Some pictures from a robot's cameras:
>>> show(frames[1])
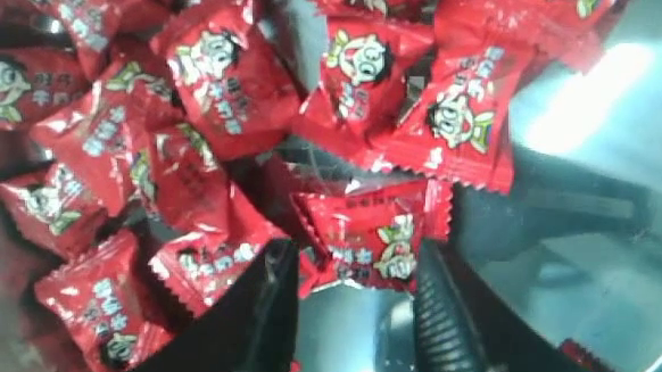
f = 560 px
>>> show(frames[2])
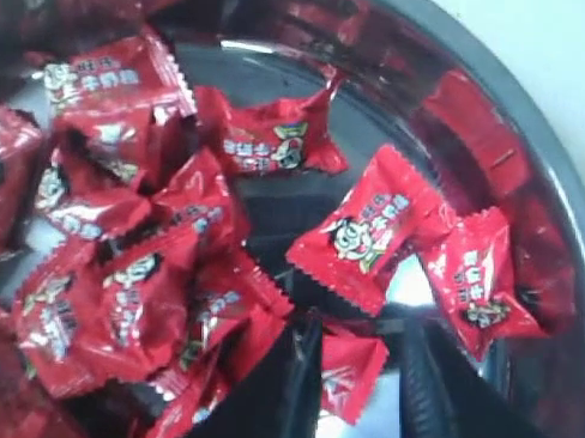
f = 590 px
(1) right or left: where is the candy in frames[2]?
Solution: right
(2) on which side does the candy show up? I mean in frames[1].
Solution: left
